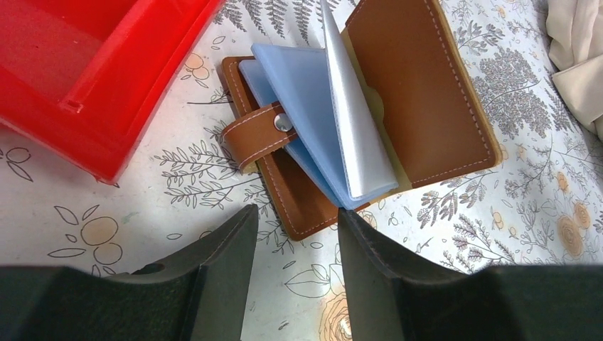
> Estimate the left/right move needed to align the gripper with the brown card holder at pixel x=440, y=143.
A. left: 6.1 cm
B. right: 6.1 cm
B.
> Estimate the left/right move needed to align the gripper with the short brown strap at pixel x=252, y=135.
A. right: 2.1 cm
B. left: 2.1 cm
B.
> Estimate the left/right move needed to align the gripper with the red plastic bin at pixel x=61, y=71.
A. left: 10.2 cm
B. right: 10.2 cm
A.
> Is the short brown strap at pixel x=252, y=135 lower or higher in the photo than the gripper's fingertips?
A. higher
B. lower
A.
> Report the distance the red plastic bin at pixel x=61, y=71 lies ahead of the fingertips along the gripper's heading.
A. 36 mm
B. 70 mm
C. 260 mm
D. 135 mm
A.
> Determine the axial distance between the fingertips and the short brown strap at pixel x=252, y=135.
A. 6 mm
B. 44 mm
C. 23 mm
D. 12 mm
C.
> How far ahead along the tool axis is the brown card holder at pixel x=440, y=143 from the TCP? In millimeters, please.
12 mm.
